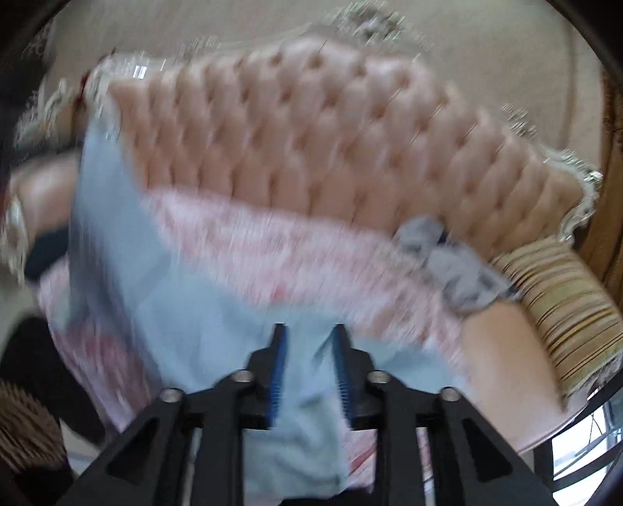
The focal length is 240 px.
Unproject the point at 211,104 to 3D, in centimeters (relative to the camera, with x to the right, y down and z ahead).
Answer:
(-31.2, -51.8, 58.8)

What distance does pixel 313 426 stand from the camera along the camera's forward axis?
233 millimetres

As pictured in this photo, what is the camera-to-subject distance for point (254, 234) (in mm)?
561

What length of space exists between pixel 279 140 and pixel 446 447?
0.724m

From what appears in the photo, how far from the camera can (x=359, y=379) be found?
80 mm

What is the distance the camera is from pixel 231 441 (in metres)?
0.049

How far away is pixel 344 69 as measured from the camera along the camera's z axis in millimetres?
516

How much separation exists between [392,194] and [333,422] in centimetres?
61.1

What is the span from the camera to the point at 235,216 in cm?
62.4

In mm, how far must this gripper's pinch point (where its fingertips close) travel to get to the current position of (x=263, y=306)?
272

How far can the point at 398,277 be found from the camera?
0.508 meters

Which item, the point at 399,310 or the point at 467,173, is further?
the point at 467,173

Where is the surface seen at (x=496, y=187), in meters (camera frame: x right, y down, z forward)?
(0.592, -0.251, 0.557)

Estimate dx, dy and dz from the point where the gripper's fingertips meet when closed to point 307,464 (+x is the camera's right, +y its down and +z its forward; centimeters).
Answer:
(-0.3, 18.6, 7.3)

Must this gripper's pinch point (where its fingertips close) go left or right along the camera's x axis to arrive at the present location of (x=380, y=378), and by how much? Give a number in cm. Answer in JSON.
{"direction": "right", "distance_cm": 2.4}

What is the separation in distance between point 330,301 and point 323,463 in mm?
267

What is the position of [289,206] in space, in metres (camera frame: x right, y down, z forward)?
(-0.062, -0.186, 0.725)

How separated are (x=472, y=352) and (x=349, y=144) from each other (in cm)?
59.7

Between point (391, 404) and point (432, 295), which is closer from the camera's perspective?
point (391, 404)

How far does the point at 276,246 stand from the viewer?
0.526 metres

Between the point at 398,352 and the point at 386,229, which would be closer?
the point at 398,352

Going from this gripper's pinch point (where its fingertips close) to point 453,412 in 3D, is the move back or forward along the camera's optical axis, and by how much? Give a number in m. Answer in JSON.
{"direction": "back", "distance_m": 0.074}

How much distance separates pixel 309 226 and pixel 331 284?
22.4cm

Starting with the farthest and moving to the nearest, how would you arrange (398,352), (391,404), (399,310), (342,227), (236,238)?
(342,227) → (236,238) → (399,310) → (398,352) → (391,404)

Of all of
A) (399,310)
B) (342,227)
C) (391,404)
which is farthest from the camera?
(342,227)

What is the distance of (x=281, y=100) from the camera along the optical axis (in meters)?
0.570

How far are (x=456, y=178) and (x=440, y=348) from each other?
51.3 centimetres
